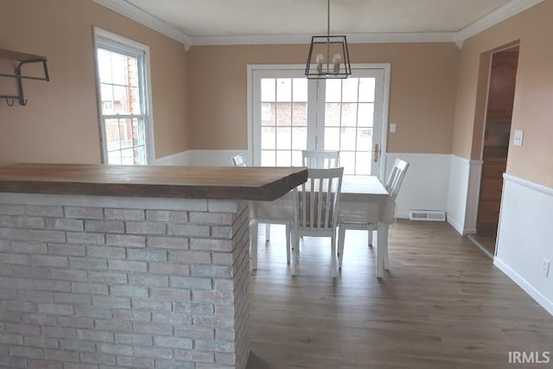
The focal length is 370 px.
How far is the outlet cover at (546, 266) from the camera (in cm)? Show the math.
Opposite edges: (546, 258), (545, 277)
True size ≈ 13.8 cm
Apparent size = √((546 - 545)² + (277 - 258)²) = 19 px
Depth = focal length · true size / apparent size = 370 · 13.8 / 19 = 268.7 cm
